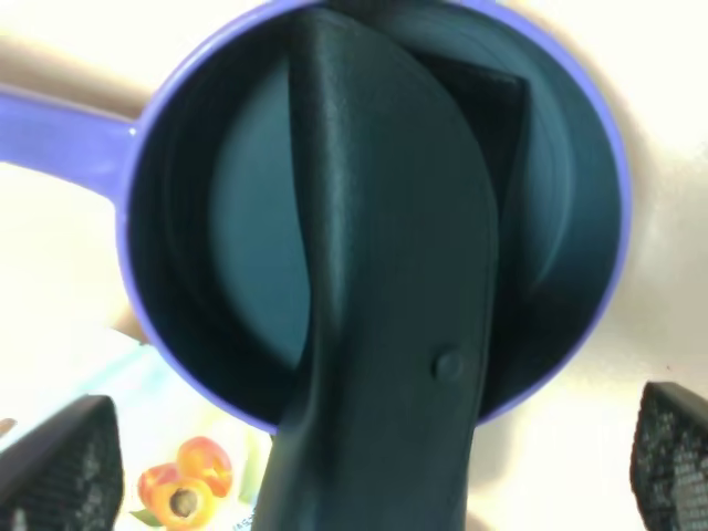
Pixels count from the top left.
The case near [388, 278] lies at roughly 16.9 cm from the camera.
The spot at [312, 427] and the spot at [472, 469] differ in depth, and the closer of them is the spot at [312, 427].
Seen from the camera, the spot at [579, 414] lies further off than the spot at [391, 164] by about 10.6 cm.
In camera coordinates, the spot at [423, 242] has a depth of 17.1 cm.
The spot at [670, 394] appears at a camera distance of 10.4 cm.
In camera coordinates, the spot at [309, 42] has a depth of 16.3 cm.
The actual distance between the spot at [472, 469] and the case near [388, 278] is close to 14.4 cm.
